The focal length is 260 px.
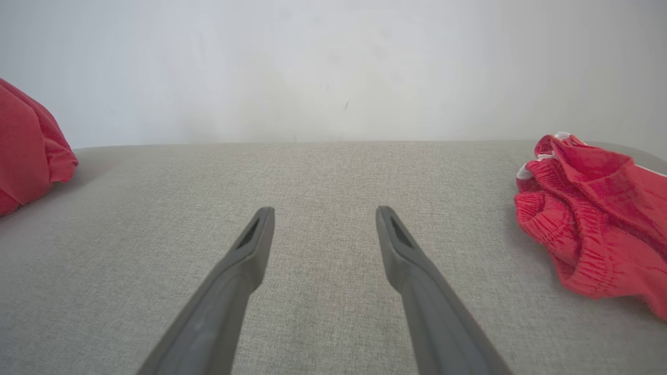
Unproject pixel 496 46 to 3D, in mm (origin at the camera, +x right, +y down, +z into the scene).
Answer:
(246, -211, 374)

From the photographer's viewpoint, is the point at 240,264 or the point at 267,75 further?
the point at 267,75

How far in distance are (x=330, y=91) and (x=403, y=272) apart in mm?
428

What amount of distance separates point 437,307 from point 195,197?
10.14 inches

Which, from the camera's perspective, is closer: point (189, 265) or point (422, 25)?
point (189, 265)

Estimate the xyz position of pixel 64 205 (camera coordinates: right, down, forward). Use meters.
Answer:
(-0.307, 0.022, 0.279)

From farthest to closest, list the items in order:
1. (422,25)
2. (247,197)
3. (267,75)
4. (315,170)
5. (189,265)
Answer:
1. (267,75)
2. (422,25)
3. (315,170)
4. (247,197)
5. (189,265)

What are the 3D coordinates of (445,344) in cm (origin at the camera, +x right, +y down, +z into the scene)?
(2.7, 3.8, 6.0)

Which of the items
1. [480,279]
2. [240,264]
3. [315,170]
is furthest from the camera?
[315,170]

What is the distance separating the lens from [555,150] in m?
0.196

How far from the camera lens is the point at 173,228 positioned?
8.97 inches

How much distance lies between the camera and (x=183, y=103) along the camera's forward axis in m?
0.529

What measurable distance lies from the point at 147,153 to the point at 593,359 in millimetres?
507

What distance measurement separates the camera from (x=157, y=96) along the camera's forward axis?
20.90 inches

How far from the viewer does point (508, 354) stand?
133mm

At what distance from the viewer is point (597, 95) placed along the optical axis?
1.261 feet

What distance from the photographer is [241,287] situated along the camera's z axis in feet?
0.237

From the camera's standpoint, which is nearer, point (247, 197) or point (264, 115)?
point (247, 197)

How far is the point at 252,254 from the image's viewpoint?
0.262 ft

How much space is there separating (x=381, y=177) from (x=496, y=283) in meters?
0.137

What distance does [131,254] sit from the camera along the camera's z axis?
0.208 m

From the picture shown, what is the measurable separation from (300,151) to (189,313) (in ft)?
0.951

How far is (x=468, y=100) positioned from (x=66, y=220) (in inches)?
22.30
